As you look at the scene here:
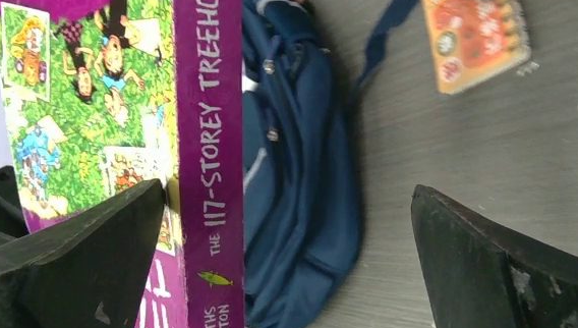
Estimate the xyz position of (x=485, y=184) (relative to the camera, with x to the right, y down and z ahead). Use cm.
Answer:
(15.7, 1.6, 34.9)

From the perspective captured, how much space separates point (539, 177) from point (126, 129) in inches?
11.22

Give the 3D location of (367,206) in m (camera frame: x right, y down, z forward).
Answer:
(0.083, 0.044, 0.465)

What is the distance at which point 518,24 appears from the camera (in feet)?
1.045

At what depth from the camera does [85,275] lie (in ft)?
0.318

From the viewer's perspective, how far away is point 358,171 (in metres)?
0.480

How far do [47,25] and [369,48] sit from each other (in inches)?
13.15

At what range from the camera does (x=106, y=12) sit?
0.495 feet

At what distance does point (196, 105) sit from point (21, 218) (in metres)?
0.211

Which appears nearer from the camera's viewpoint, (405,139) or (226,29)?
(226,29)

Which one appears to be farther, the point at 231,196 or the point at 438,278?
the point at 231,196

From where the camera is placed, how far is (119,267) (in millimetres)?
115

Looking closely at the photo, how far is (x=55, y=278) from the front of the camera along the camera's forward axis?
0.084 m

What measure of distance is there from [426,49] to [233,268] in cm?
32.7

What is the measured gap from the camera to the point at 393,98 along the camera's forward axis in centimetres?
44.3

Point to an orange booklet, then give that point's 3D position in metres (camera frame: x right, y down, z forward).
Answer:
(474,37), at (0.152, -0.104, 0.353)

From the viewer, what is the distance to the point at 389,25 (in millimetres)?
441

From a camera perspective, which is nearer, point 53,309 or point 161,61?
point 53,309
